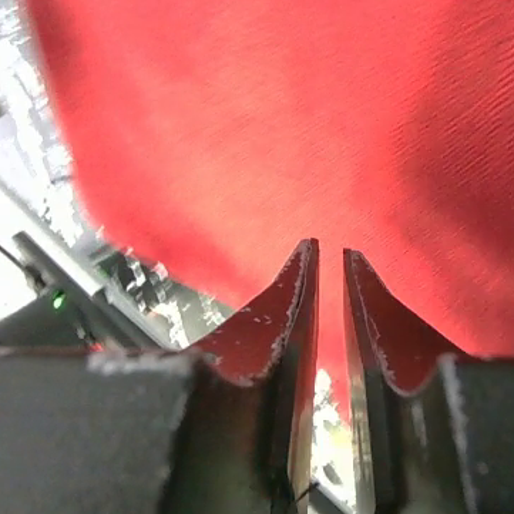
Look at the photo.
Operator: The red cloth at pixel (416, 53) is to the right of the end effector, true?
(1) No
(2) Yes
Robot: 2
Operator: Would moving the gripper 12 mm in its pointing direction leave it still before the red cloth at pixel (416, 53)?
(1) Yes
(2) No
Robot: 1
